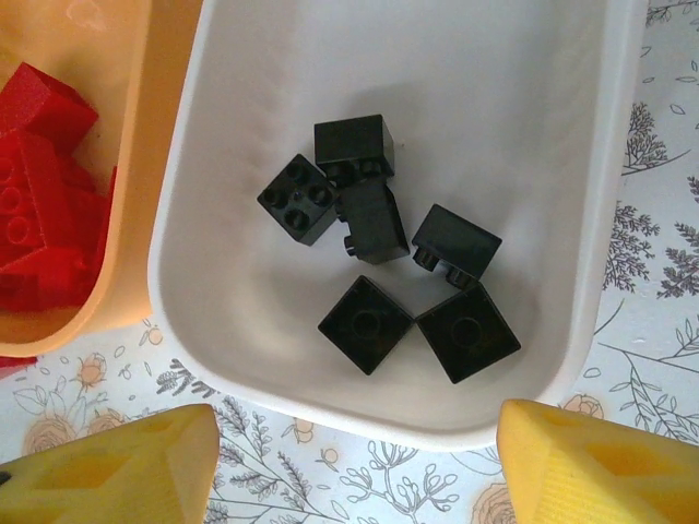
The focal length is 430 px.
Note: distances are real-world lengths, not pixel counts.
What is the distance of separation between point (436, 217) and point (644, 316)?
0.337 feet

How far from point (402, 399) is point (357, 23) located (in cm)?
19.2

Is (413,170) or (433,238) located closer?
(433,238)

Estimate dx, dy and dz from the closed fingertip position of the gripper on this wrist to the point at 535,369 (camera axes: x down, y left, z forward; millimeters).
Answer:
(3, -63, 57)

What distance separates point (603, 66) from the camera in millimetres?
148

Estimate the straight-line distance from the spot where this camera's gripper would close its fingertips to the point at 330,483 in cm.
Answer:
13.8

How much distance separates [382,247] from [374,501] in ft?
0.406

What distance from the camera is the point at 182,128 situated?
0.566 ft

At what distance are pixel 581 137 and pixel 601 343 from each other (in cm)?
9.1

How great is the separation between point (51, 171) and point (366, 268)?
0.165 metres

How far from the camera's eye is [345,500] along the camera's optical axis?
0.679 feet

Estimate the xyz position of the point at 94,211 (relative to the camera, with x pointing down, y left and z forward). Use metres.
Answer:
(-0.027, 0.139, 0.228)

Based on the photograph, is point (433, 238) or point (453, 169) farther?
point (453, 169)

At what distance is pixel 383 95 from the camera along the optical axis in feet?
0.721

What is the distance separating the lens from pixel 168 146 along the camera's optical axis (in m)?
0.203

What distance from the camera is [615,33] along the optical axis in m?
0.144

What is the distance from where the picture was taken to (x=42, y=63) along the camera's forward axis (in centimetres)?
27.6

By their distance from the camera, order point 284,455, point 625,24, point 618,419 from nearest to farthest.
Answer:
point 625,24 < point 618,419 < point 284,455

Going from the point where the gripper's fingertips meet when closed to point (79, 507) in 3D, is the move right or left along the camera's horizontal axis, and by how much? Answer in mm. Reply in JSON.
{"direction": "left", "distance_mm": 38}

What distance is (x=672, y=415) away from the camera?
0.586 ft

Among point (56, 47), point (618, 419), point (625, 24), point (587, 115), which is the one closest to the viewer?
point (625, 24)

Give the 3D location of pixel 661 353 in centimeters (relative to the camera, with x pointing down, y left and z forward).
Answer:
(3.9, -13.3, 18.2)

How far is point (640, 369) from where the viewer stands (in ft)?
0.601

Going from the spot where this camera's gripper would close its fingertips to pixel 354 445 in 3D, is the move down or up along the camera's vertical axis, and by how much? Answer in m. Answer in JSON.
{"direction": "down", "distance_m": 0.055}

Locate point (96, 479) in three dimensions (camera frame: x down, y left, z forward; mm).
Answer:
(36, 42, 69)

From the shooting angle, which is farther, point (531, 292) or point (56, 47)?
point (56, 47)

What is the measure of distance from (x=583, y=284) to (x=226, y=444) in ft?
0.621
